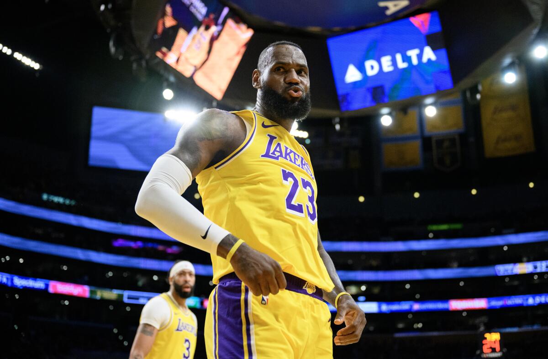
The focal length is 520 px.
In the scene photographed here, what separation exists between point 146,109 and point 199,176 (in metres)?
24.0

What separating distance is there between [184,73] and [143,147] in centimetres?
1627

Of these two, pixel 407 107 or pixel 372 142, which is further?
pixel 372 142

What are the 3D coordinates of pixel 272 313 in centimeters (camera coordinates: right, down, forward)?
(0, 54, 211)

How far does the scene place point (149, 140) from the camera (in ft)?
82.6

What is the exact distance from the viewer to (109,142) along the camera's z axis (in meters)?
25.4

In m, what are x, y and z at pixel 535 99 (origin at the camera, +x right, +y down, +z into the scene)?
(10.95, -3.33, 21.83)

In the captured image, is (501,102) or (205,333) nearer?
(205,333)

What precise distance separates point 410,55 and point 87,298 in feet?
69.4

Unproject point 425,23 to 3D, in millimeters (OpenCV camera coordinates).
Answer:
(2747, -2829, 9445)

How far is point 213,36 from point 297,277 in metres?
8.28

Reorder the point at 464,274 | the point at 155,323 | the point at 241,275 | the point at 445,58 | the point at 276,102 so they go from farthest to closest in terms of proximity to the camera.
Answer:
the point at 464,274, the point at 445,58, the point at 155,323, the point at 276,102, the point at 241,275

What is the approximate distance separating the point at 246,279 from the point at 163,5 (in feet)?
26.2

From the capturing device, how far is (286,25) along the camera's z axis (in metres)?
9.66

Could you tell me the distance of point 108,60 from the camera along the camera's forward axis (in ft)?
84.1

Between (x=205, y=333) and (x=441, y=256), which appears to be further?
(x=441, y=256)

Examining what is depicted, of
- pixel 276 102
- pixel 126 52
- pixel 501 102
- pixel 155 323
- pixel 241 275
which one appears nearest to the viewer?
pixel 241 275

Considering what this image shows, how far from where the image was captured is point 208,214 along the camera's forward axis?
95.0 inches

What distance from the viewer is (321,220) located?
3169 cm

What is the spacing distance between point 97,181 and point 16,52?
9.00 m

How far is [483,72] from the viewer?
31.8 ft

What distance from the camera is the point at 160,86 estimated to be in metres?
22.3

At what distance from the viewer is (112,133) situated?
2536cm
